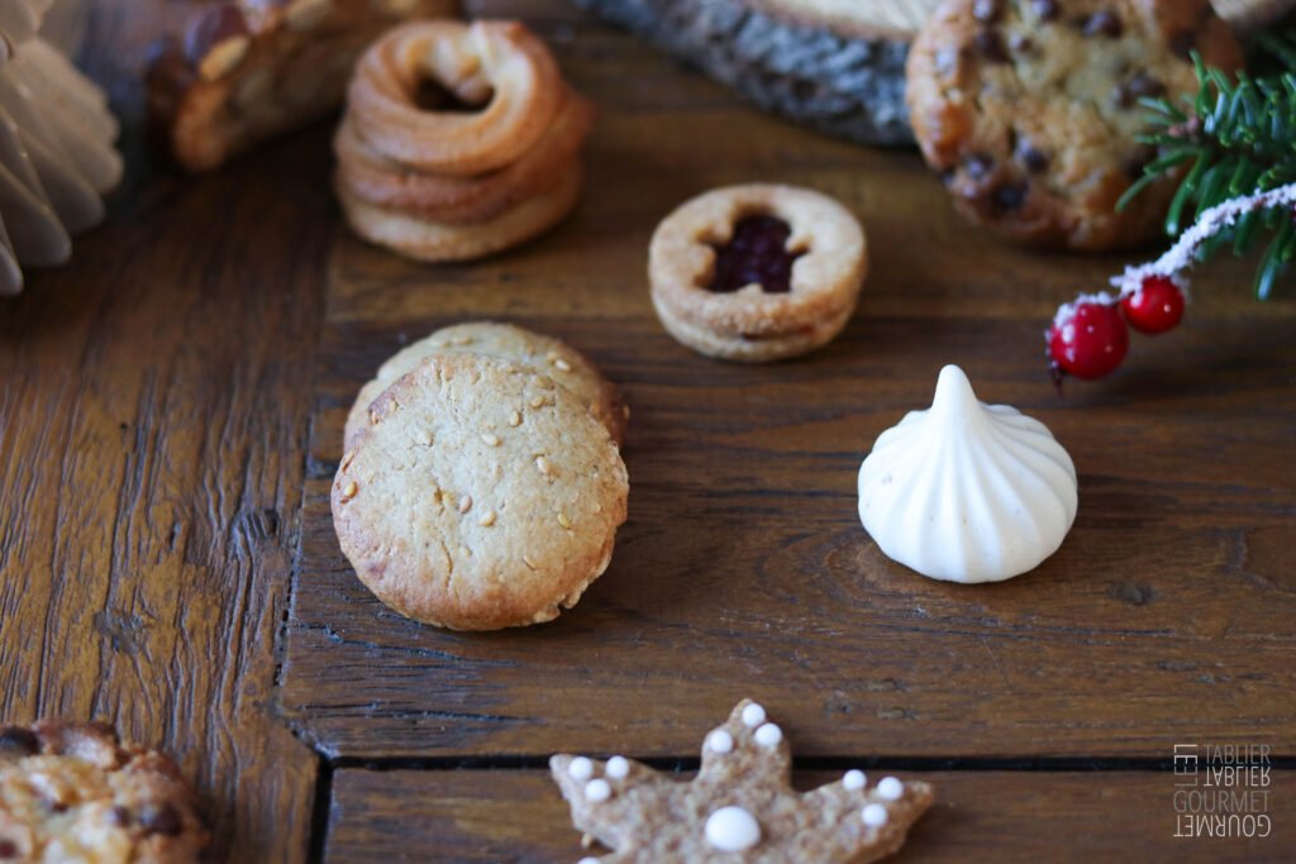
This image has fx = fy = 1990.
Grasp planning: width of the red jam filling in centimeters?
2.1cm
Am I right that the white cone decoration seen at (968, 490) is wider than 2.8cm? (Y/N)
Y
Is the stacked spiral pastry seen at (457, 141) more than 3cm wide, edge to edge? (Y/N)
Y
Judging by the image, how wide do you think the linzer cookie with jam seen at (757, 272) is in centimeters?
4.3cm
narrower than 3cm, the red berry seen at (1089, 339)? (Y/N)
Y
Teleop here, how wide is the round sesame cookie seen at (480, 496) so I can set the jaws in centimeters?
5.2cm
